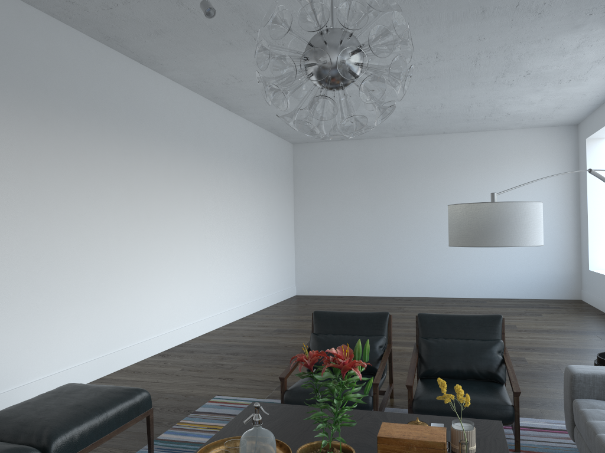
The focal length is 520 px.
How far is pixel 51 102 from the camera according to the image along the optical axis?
443cm

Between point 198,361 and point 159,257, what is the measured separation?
4.26ft

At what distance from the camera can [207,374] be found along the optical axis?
16.4ft

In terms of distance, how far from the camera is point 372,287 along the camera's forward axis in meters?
10.7

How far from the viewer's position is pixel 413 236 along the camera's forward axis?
34.4 ft

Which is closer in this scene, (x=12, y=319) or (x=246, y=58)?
(x=12, y=319)

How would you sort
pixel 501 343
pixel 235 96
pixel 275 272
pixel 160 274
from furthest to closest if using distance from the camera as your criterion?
pixel 275 272, pixel 235 96, pixel 160 274, pixel 501 343

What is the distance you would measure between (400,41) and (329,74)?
260mm

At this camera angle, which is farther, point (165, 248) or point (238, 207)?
point (238, 207)

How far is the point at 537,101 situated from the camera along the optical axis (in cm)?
781

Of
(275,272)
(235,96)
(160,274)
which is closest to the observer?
(160,274)

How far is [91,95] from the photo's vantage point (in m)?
4.94

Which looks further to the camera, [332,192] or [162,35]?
[332,192]

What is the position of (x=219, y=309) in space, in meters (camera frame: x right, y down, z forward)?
(-1.19, 1.20, 7.52)

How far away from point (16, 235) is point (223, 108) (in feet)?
14.0

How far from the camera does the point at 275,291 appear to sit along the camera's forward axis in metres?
9.87

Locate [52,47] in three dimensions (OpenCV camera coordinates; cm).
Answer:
(-213, -153, 446)

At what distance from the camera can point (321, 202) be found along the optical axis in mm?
10998

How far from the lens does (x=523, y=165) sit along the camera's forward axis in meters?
9.91

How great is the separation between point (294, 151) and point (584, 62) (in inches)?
244

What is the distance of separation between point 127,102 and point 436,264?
6919 mm

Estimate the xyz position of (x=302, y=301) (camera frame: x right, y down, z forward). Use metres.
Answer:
(0.01, 1.45, 10.17)

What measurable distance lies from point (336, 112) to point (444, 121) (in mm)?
7929
